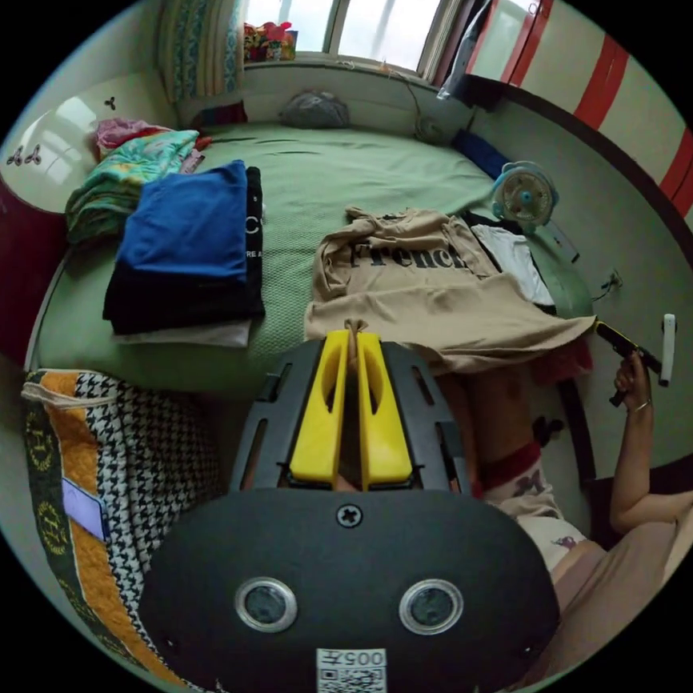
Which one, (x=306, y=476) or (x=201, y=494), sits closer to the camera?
(x=306, y=476)

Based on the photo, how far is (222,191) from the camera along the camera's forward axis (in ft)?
1.151

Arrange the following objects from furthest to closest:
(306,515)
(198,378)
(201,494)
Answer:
(201,494) > (198,378) > (306,515)

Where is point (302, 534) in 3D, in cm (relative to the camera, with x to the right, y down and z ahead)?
(-1.1, 4.6, 4.3)

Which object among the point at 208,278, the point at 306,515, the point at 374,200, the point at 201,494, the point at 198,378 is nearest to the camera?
the point at 306,515

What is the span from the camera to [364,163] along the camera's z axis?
74.2 centimetres

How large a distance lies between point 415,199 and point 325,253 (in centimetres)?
46.9

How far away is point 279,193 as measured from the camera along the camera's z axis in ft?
1.789

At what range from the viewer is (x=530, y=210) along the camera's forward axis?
64.6 cm

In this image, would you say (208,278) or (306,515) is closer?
(306,515)

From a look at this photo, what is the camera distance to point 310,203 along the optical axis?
1.754 ft

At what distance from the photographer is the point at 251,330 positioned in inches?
15.27

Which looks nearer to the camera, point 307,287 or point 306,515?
point 306,515

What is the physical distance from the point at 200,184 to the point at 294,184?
324 mm

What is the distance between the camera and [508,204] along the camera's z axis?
69.1cm

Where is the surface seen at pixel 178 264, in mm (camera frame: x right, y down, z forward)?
(-273, -132, 292)

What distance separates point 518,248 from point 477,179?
67.6cm

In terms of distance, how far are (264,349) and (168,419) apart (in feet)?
1.086

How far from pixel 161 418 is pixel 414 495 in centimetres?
58.4

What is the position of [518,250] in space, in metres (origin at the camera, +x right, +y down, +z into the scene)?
(0.592, -0.334, 0.600)

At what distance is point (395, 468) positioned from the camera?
0.210ft

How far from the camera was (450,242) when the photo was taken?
0.560 metres

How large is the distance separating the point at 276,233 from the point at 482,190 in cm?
102.1
